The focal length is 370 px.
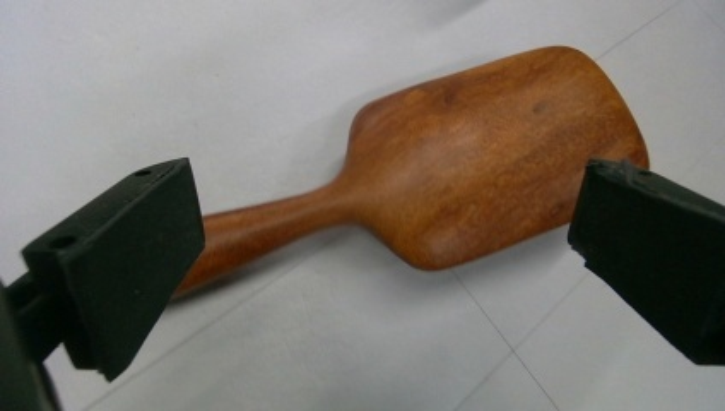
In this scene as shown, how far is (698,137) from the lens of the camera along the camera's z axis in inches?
9.55

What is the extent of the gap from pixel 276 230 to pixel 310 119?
0.230 ft

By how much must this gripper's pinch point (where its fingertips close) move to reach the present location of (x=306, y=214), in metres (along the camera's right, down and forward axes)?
(-0.027, 0.008, 0.044)

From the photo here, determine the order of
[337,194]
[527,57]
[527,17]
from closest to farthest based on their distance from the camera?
1. [337,194]
2. [527,57]
3. [527,17]

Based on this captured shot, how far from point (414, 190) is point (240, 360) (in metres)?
0.10

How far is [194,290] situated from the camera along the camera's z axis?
0.518ft

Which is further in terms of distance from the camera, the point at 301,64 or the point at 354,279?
the point at 301,64

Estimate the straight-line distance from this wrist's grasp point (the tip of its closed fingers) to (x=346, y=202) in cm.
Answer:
4.5

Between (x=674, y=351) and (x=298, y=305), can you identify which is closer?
(x=298, y=305)

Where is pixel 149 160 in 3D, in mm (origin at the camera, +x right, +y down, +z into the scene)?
(-99, -21, 171)

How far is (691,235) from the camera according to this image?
2.47 inches

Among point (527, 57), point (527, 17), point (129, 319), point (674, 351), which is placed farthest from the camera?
point (527, 17)

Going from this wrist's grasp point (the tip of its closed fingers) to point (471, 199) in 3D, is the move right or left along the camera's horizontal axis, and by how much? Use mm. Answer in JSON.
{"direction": "right", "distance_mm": 39}

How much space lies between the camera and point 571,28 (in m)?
0.25

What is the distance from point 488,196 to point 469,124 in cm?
3.2

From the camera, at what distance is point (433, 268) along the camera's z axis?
149mm

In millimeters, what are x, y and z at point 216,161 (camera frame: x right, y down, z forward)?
(-70, -21, 177)

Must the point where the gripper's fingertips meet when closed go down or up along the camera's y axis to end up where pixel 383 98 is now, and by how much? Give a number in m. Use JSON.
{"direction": "up", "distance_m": 0.044}

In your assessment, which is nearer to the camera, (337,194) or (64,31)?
(337,194)

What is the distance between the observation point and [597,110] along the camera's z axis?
159 mm

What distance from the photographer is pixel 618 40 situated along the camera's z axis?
25.5 centimetres

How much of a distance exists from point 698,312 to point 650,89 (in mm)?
248

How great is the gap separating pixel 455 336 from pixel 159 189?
5.73 inches

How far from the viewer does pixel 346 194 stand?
151 millimetres

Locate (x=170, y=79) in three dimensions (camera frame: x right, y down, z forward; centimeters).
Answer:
(-9.6, -6.3, 18.4)

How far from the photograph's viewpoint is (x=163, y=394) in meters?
0.14

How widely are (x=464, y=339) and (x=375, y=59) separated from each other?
15.7cm
